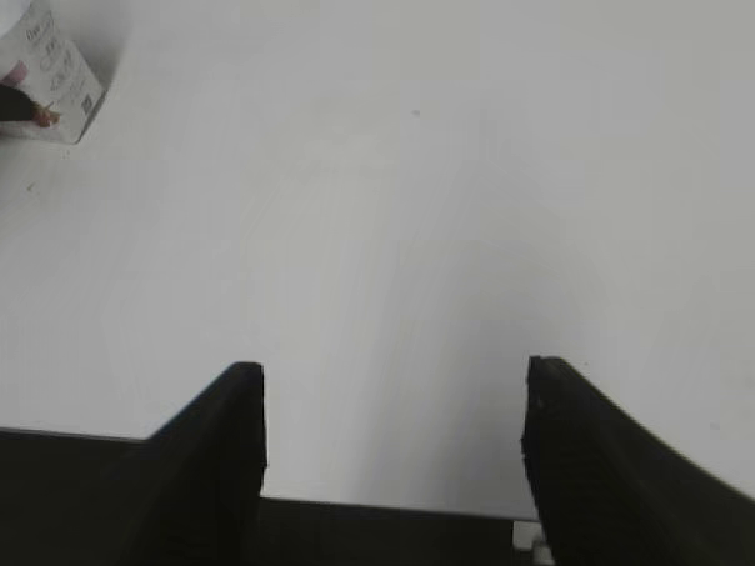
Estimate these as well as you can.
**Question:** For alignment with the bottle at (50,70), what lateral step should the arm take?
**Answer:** left 20.4 cm

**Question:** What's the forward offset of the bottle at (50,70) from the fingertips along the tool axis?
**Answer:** 30.0 cm

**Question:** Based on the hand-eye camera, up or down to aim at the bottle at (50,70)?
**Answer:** up

